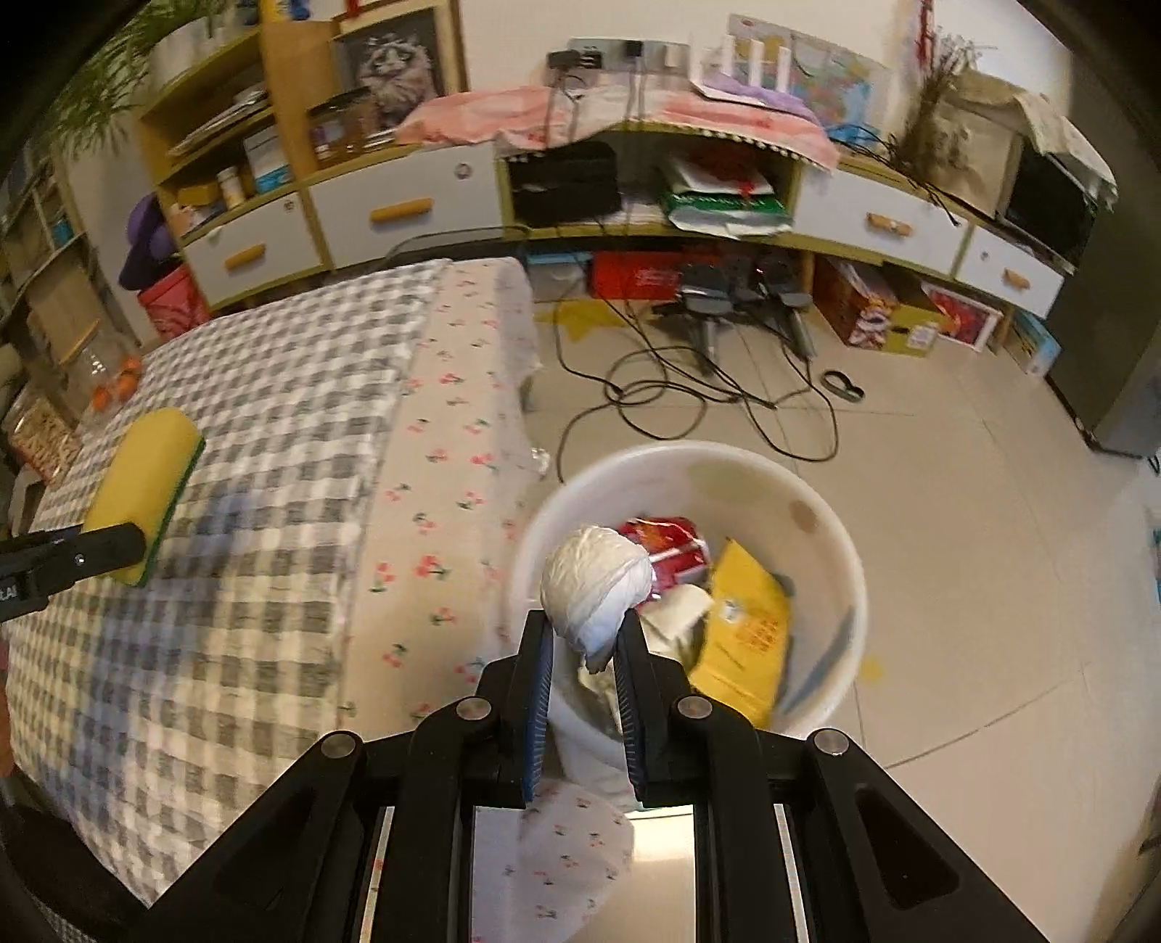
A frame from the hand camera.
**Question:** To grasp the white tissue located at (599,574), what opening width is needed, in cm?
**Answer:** The white tissue located at (599,574): about 2.5 cm.

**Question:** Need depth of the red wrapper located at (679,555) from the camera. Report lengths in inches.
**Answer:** Roughly 11.0 in.

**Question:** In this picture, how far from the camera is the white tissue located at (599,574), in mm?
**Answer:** The camera is 113 mm from the white tissue located at (599,574).

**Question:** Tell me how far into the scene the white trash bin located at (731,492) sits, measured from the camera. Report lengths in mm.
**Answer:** It's about 268 mm away.

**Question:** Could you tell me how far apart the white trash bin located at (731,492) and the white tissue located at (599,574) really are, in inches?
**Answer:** That's roughly 7.1 in.

